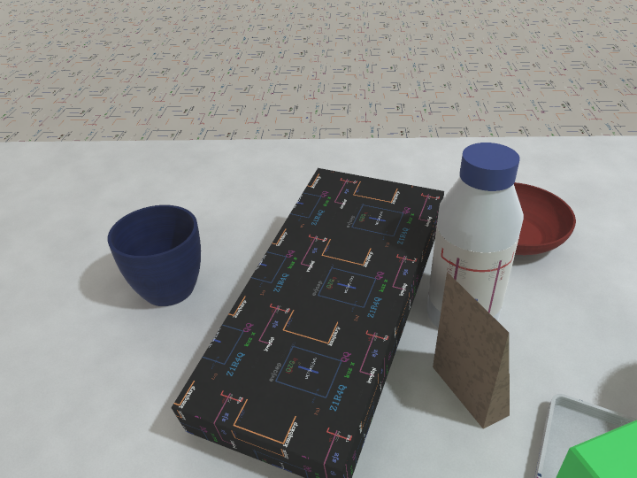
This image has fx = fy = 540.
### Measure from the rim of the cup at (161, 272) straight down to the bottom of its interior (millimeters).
47

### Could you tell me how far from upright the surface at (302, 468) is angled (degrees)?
9

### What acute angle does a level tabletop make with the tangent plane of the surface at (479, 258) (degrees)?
90

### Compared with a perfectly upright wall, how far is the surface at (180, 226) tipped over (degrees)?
4

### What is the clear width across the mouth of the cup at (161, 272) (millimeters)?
54

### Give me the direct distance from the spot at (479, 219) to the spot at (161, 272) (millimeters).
198

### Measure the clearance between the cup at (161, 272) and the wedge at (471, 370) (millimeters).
164

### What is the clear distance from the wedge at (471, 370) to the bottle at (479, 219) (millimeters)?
16

